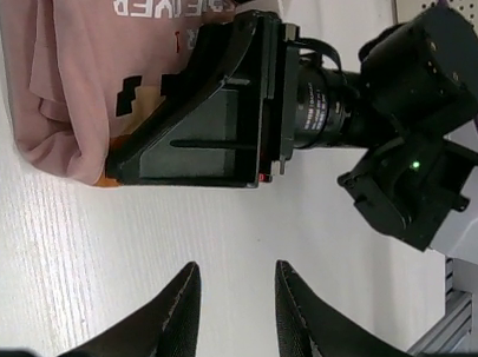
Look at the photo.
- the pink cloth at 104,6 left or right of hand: left
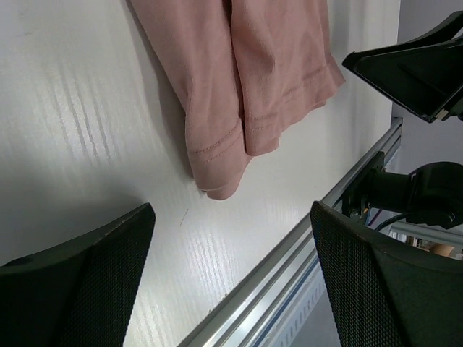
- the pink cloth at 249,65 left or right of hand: right
